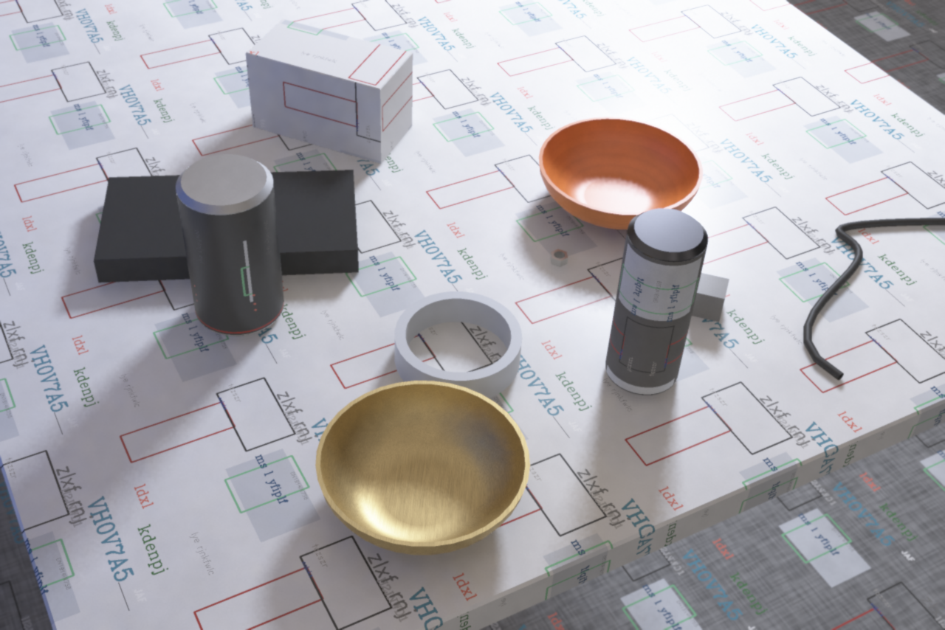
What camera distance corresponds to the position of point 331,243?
93.6 centimetres

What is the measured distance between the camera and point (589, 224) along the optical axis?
1004 mm

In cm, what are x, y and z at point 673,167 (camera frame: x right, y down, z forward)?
(17.2, -12.6, 103.5)

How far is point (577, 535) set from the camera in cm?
77.4

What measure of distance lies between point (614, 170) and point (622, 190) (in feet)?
0.092

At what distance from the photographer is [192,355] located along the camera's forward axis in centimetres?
87.5

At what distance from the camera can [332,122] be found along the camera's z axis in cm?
104.3

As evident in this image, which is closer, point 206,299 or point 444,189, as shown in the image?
point 206,299

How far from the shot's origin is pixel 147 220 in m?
0.948

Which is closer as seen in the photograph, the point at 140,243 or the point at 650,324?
the point at 650,324

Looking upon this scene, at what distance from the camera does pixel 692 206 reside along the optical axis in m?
1.027

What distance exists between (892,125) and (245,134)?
59.6 centimetres

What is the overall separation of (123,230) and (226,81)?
25.5 cm

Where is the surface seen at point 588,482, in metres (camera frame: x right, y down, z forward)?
(0.077, 0.112, 0.805)

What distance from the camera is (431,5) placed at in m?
1.256

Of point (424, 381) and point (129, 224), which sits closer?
point (424, 381)

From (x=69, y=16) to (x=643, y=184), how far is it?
0.606 m

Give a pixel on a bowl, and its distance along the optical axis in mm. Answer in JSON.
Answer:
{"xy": [618, 170], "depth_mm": 1052}
